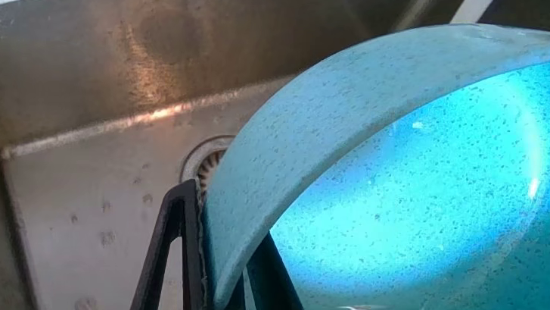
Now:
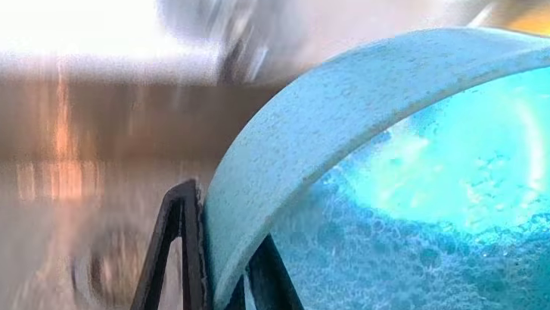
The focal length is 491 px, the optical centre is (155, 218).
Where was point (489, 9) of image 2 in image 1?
out of view
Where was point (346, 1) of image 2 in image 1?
out of view
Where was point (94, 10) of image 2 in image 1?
out of view
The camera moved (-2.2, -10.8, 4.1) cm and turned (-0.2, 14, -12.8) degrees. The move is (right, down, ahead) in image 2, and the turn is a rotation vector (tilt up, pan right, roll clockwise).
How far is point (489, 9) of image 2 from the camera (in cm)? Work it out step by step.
Match in image 1: out of view, so can't triangulate
Estimated depth ≈ 49.3 cm
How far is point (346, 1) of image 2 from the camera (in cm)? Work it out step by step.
Match in image 1: out of view, so can't triangulate
Estimated depth ≈ 41.3 cm
